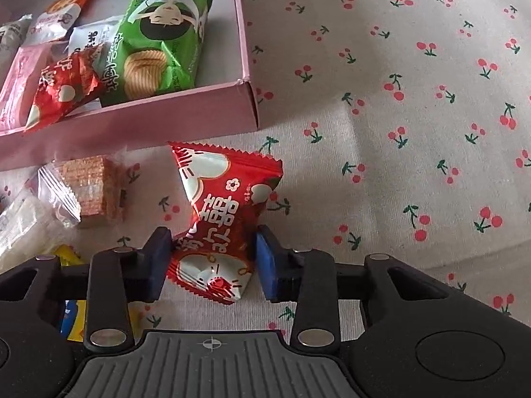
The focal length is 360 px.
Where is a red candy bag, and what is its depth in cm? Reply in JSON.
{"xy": [223, 221], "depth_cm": 12.7}
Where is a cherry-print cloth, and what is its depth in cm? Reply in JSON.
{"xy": [425, 69], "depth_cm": 18.2}
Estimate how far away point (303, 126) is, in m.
0.188
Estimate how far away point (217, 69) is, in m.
0.217
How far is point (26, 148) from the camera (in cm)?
19.7
